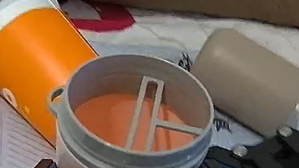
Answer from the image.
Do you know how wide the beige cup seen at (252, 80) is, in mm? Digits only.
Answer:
78
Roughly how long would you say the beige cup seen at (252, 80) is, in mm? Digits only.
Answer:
109
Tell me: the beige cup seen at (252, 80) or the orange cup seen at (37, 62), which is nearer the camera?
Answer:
orange cup
